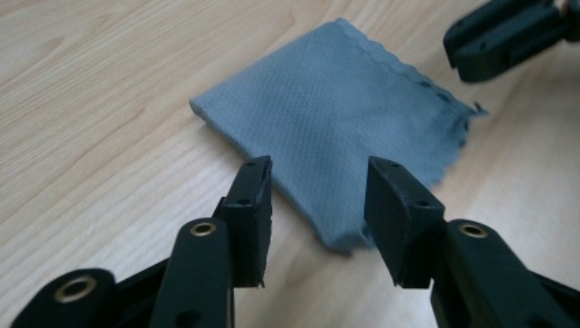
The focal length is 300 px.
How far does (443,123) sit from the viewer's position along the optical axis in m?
0.176

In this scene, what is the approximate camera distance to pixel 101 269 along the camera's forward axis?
0.197 feet

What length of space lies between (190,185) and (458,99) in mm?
172

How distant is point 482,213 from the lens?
0.150 m

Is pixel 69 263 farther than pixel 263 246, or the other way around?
pixel 69 263

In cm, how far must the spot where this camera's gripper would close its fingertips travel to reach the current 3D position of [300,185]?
3.3

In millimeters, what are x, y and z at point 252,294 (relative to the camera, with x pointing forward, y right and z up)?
(127, -16, -56)

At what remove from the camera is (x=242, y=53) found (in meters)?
0.203

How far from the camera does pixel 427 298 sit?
0.129 meters

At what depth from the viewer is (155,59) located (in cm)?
19.7

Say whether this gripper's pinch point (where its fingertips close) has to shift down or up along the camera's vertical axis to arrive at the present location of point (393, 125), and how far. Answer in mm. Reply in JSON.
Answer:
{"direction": "up", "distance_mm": 30}

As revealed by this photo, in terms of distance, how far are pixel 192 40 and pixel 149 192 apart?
11.7 centimetres

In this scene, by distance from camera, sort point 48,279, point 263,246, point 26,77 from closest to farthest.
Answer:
point 263,246 < point 48,279 < point 26,77

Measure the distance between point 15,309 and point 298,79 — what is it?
0.559 ft

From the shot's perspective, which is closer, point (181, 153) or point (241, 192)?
point (241, 192)

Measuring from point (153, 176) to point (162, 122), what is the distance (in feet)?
0.118

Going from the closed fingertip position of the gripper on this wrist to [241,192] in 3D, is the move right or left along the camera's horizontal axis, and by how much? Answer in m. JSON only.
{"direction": "left", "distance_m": 0.023}

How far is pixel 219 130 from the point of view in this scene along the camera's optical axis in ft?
0.515

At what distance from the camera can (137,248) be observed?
135mm

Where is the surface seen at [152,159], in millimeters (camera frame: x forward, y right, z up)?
(159, -74, 3)

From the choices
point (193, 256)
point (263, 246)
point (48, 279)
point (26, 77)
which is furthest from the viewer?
point (26, 77)

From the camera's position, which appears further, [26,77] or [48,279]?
[26,77]

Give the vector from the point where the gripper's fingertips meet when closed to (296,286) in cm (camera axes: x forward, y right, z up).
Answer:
(1.6, -0.7, -4.6)

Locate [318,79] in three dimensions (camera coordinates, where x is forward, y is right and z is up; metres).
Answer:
(0.181, 0.017, 0.051)

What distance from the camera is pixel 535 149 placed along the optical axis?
0.172 meters

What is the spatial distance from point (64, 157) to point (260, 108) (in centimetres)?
10.8
